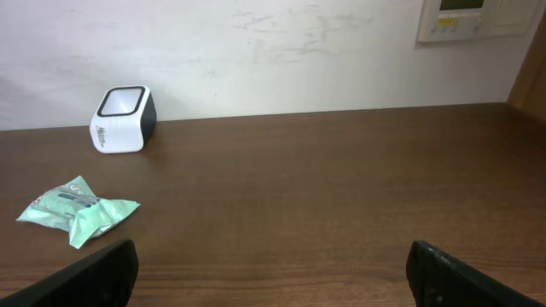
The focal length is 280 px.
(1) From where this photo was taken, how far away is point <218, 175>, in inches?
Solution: 16.9
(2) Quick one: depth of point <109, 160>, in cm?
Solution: 48.5
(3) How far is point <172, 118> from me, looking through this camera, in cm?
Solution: 62.9
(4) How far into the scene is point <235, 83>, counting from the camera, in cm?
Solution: 59.6
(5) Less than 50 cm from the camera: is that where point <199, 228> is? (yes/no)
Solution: Yes.
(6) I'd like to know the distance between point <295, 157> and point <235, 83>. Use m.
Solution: 0.233
